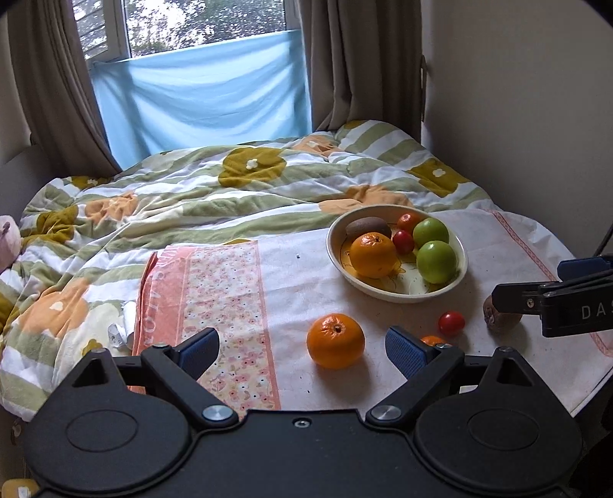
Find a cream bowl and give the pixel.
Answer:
(456, 283)

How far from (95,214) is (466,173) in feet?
5.179

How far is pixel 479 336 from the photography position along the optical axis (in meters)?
0.290

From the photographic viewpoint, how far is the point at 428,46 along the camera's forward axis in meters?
1.026

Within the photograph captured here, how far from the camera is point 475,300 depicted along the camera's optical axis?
1.084ft

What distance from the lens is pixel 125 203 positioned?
2.958ft

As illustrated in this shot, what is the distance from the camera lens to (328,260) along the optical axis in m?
0.406

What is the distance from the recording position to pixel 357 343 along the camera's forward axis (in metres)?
0.267

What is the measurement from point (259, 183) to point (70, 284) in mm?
711

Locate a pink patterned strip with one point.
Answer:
(222, 306)

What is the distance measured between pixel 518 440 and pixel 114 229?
1072 mm

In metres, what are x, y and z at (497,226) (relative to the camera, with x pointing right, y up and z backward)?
(0.367, 0.074, -0.441)

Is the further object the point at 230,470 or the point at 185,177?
the point at 185,177

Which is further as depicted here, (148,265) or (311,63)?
(311,63)

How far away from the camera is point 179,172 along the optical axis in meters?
1.063

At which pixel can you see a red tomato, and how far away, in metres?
[451,323], 0.285 metres

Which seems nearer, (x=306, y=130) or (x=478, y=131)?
(x=478, y=131)

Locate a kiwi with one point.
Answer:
[498,316]

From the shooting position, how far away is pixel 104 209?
87.1 cm

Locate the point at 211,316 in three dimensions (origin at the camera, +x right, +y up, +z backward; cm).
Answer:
(-11.4, -6.3, -34.3)

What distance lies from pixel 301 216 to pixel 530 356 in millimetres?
641
